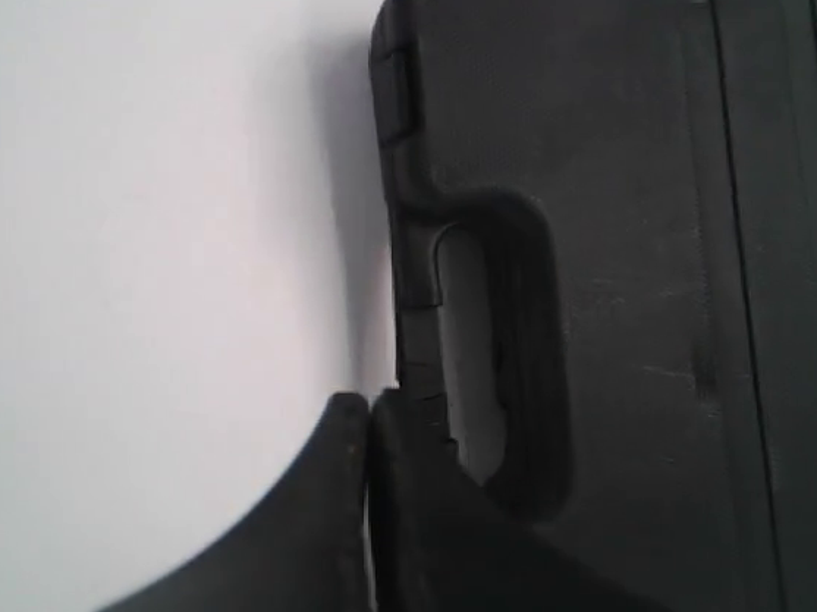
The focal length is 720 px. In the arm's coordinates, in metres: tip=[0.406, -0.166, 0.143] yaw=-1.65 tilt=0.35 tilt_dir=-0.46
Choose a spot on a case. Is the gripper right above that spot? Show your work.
Case: pixel (632, 253)
Spot straight below the gripper: (312, 342)
Gap right in the image ≈ 0.108 m
Gap up in the image ≈ 0.036 m
Image right, in the arm's axes = (cos(yaw), sin(yaw)) = (cos(-1.65), sin(-1.65)) = (-0.079, -0.997)
Image up, in the arm's axes = (-sin(yaw), cos(yaw)) = (0.997, -0.079)
Move = gap right · image right + gap up · image up = 0.108 · (-0.079, -0.997) + 0.036 · (0.997, -0.079) = (0.027, -0.111) m
Goal = tip + move = (0.406, -0.166) + (0.027, -0.111) = (0.433, -0.277) m
Distance to move = √(0.027² + (-0.111)²) = 0.114 m
Lined up (within 0.02 m)? 0.114 ≥ 0.02, so no
